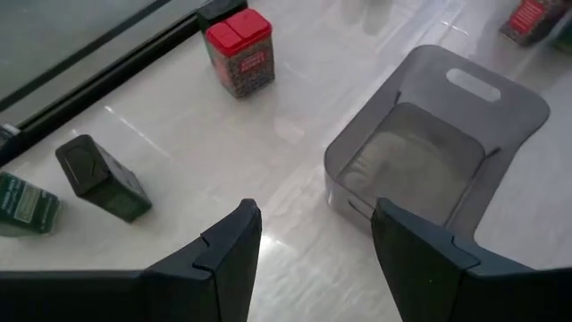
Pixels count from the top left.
How far must I translate sideways so my jaws align with the tilted dark tin at 102,179? (in cm) 16.3 cm left.
Is the green-labelled jar at 21,205 leftward or rightward of the gripper? Left.
How far should I advance the hand so its fingertips are level with the green-labelled jar at 21,205? (in cm) About 13.6 cm.
How far past the fingertips, in the pointing direction, is the tilted dark tin at 102,179? (in cm) About 12.0 cm.
